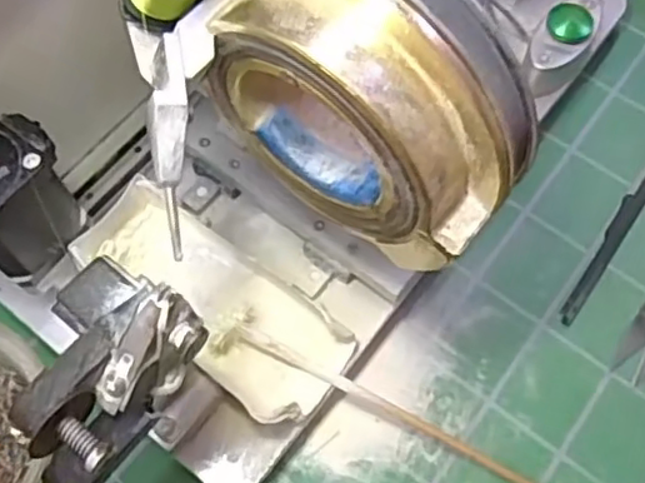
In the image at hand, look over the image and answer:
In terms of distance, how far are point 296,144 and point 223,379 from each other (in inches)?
4.79

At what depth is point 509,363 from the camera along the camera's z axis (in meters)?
0.36

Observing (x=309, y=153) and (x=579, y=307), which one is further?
(x=579, y=307)

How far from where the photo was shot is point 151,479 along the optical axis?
340mm

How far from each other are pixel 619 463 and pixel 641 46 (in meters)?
0.24

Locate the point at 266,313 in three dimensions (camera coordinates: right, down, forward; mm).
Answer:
(-26, 33, 348)

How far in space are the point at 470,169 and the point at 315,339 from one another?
0.460 ft

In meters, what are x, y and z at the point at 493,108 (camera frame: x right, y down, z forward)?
(0.047, -0.037, 0.205)

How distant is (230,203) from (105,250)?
0.209 ft

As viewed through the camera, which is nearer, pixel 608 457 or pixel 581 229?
pixel 608 457

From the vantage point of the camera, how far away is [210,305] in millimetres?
352

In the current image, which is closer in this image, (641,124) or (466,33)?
(466,33)

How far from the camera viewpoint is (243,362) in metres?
0.34

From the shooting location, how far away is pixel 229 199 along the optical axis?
0.37 m

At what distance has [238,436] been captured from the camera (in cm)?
32.7

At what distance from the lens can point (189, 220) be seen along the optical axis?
1.196 ft

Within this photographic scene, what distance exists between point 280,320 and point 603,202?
184 millimetres

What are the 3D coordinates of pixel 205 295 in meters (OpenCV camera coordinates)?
(-0.055, 0.025, 0.354)

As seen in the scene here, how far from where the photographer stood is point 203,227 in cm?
36.3

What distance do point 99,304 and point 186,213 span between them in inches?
4.91

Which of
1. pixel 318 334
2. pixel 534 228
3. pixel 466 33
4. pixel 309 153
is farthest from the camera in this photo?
pixel 534 228

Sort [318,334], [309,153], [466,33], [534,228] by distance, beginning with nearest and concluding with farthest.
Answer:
[466,33] → [309,153] → [318,334] → [534,228]

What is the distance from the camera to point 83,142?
383 mm
